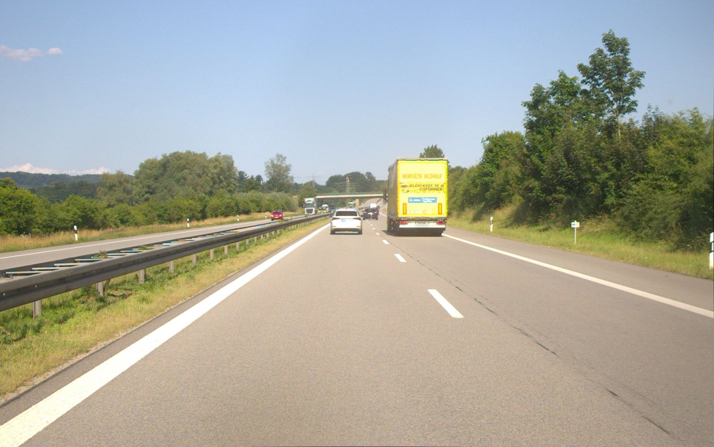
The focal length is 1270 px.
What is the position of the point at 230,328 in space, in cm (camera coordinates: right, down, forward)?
(-156, 136, 1597)

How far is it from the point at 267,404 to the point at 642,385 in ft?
11.0

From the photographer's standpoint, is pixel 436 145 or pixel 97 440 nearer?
pixel 97 440

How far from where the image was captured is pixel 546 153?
256 ft

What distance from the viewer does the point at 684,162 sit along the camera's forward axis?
163 ft

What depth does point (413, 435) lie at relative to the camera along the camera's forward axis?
8688 mm

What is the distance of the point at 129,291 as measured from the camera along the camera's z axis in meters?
21.8

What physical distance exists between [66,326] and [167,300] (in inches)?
193

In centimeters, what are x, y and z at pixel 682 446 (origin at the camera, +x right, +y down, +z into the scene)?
(210, 144, 816)

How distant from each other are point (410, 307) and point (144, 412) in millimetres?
10057

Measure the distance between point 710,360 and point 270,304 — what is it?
332 inches

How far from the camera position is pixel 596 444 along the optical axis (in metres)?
8.25

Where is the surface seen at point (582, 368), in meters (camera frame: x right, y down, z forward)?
(2.17, 1.42, 12.14)

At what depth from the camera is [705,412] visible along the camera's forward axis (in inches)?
379

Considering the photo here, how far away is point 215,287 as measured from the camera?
24.0m

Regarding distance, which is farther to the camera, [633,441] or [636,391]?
[636,391]

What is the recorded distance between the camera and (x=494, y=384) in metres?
11.0

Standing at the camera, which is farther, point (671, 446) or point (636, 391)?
point (636, 391)

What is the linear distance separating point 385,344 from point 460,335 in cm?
148

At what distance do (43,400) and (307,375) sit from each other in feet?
8.41

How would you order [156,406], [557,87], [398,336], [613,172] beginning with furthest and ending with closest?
[557,87], [613,172], [398,336], [156,406]

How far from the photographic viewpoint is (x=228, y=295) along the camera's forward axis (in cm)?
2163

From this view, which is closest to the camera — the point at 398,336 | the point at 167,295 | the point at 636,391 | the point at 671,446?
the point at 671,446
